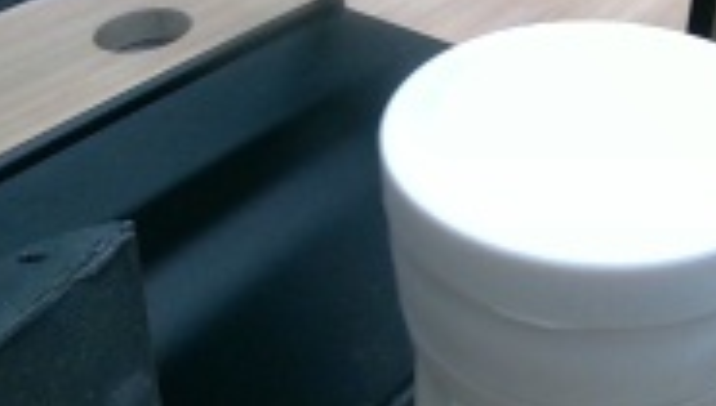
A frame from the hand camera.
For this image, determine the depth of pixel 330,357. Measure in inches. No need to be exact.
10
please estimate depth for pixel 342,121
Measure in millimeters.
342
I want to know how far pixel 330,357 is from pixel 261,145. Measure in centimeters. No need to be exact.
11
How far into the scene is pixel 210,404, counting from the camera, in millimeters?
238
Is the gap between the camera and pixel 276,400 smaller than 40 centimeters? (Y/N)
Y
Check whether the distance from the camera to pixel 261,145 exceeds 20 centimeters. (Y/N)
Y
